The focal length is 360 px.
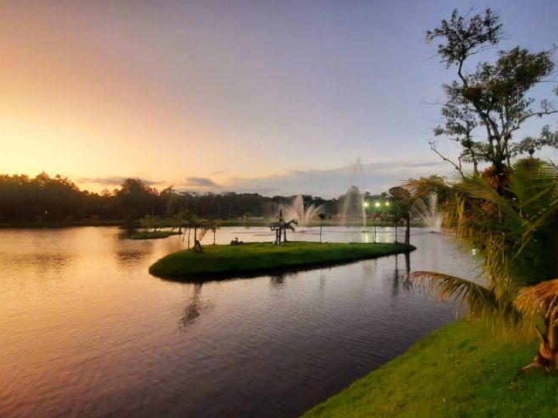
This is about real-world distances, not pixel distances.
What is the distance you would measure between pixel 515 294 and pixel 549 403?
6.69 feet

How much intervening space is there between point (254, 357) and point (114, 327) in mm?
8952

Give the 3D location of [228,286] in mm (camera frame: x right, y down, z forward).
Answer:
(-4147, 6475, 29601)

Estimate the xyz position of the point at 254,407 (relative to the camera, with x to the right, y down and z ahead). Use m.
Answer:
(-0.80, 6.55, 11.75)

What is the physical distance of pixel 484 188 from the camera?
759cm

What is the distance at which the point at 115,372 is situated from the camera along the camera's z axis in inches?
565

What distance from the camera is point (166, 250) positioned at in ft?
174

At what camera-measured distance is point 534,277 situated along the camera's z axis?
7.36m

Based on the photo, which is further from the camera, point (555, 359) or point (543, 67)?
point (543, 67)

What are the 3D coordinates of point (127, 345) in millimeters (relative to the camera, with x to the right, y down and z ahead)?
(-7199, 6539, 17104)

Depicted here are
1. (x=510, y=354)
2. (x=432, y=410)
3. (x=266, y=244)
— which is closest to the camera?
(x=432, y=410)

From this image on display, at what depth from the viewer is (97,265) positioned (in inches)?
1559

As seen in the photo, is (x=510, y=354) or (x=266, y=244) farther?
(x=266, y=244)

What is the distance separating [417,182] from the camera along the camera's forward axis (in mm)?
7972

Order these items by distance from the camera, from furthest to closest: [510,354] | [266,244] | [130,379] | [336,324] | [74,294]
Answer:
1. [266,244]
2. [74,294]
3. [336,324]
4. [130,379]
5. [510,354]

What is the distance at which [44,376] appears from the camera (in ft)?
46.2

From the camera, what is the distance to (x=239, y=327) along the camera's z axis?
19.4 m

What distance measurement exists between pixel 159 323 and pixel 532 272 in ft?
60.3

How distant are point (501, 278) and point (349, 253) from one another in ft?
126

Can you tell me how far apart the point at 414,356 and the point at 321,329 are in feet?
19.3

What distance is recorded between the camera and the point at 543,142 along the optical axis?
56.8 feet

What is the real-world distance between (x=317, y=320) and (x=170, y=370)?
8932 mm

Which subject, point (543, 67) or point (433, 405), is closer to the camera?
point (433, 405)
